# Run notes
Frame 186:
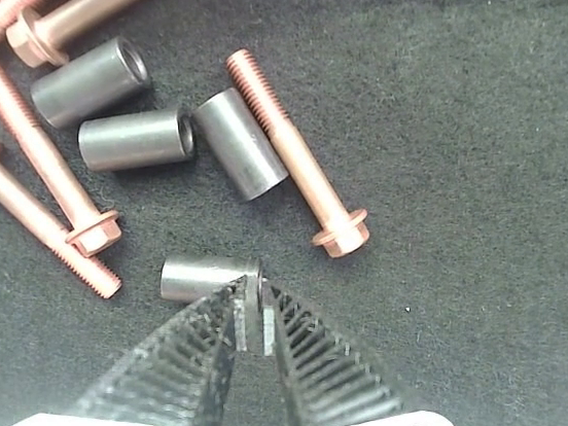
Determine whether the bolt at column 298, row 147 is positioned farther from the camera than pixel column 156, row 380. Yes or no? Yes.
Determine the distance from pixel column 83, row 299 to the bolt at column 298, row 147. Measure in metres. Around 0.106 m.
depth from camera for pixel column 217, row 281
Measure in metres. Around 0.164 m.
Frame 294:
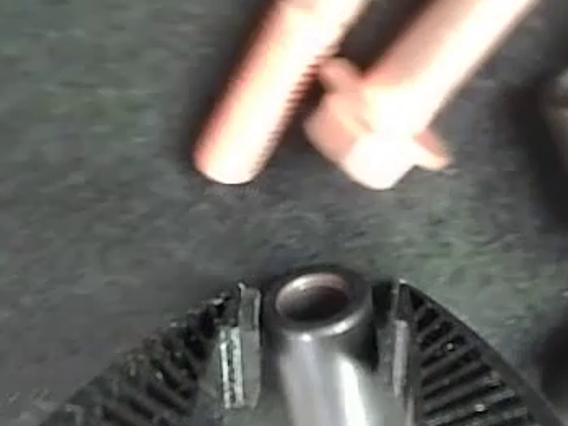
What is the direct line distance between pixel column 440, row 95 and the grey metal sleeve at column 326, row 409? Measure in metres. Around 0.053 m.
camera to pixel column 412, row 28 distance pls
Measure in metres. Around 0.106 m.
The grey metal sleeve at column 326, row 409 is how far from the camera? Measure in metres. Around 0.120 m.
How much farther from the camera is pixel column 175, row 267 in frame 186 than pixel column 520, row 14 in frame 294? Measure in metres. 0.059 m.
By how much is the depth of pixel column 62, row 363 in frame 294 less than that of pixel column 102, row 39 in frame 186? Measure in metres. 0.021 m.
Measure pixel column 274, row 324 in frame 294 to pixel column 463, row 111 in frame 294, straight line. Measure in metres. Around 0.045 m.
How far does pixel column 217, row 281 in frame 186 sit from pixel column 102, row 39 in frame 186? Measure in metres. Around 0.094 m.
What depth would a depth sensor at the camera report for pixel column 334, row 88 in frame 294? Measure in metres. Around 0.110 m.
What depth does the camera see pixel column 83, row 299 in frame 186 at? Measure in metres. Around 0.186 m.
